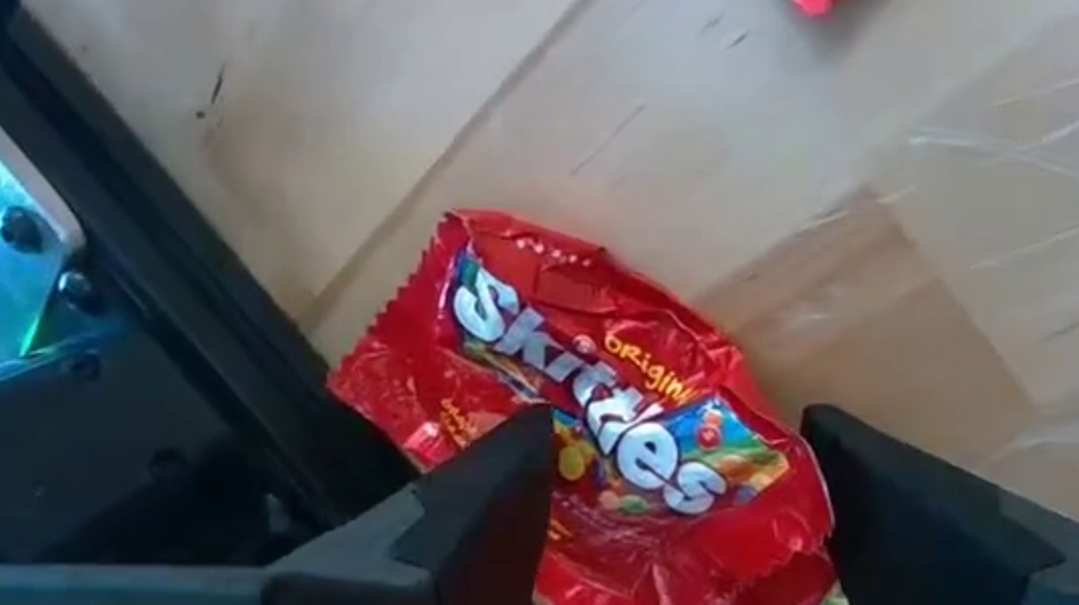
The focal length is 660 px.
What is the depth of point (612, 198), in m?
0.097
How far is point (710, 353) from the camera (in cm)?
9.6
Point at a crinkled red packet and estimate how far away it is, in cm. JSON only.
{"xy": [523, 323], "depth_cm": 10.2}
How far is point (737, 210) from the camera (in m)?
0.091
